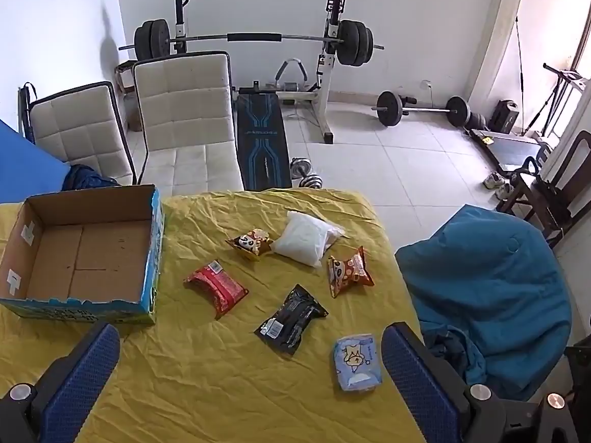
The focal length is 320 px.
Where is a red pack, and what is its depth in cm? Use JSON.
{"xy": [216, 288], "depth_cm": 56.7}
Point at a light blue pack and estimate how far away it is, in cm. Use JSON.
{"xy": [356, 362], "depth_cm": 47.6}
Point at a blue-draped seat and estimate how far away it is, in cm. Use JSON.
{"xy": [493, 286], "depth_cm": 57.1}
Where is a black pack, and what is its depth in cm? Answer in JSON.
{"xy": [291, 319], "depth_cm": 54.2}
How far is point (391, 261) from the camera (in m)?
0.609
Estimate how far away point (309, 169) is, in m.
1.763
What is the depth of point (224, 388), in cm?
47.9
